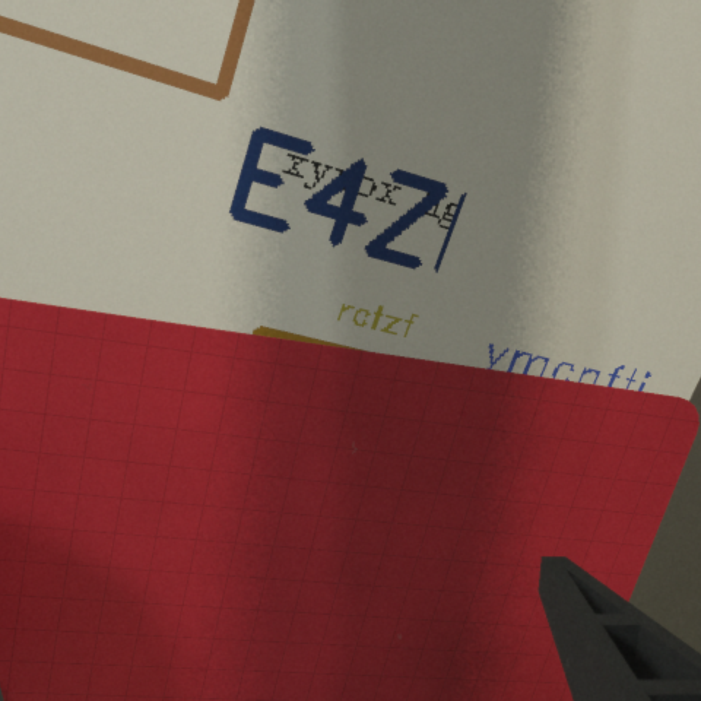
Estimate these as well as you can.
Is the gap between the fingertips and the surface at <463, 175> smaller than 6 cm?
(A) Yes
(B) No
B
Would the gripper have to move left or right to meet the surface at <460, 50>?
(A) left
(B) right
B
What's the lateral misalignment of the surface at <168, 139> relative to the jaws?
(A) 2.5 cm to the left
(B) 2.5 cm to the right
A
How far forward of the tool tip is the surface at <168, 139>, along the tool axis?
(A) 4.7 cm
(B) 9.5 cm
B
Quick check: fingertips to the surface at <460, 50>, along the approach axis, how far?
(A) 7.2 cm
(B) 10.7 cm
B
